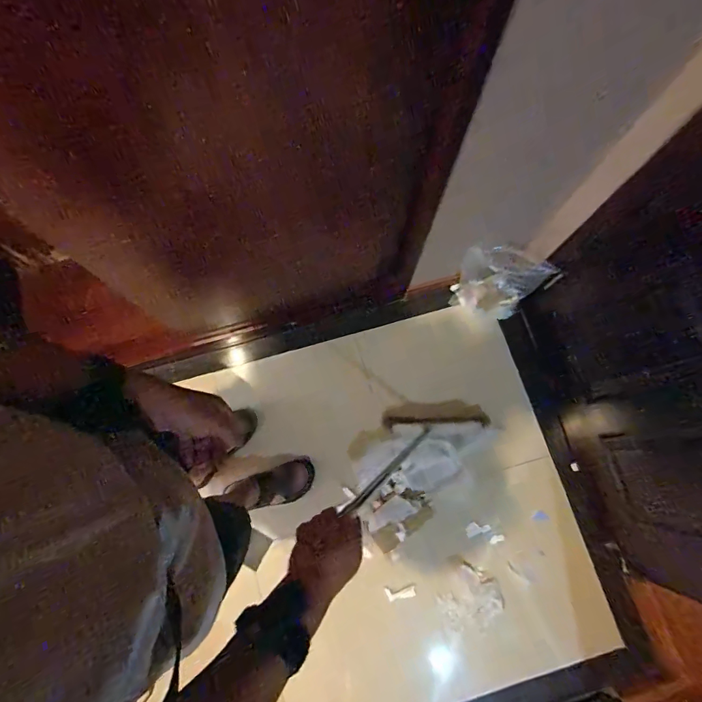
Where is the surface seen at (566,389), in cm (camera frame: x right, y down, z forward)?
(64.9, 11.7, 126.0)

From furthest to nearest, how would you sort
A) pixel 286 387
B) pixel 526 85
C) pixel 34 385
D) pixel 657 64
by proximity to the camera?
pixel 286 387
pixel 526 85
pixel 657 64
pixel 34 385

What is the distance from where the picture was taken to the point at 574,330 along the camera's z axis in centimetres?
123.4

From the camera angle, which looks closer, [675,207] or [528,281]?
[675,207]

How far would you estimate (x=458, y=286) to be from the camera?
138.8 centimetres

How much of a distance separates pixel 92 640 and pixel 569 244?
1296 mm

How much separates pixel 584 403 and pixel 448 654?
32.01 inches

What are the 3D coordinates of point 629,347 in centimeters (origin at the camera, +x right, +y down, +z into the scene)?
(76.1, -1.0, 114.3)

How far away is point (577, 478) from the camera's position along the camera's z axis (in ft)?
3.954

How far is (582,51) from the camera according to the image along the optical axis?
0.800 meters

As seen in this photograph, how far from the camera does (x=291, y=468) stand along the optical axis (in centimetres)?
134.5

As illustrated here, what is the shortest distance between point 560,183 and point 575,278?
0.309m

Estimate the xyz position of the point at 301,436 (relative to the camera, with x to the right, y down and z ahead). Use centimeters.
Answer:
(-16.6, 28.5, 139.0)

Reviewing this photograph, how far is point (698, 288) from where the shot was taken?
1.018 meters

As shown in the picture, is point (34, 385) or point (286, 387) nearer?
point (34, 385)

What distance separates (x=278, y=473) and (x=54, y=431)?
1014 millimetres

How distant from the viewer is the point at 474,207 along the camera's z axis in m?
1.181

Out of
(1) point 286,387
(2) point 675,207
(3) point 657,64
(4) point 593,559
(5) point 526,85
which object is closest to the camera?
(3) point 657,64

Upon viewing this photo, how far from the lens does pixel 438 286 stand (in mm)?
1418

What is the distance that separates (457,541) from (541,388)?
0.540 m

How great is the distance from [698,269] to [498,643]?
1.123m

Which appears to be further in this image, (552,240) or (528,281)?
(528,281)

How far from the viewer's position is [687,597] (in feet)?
3.201
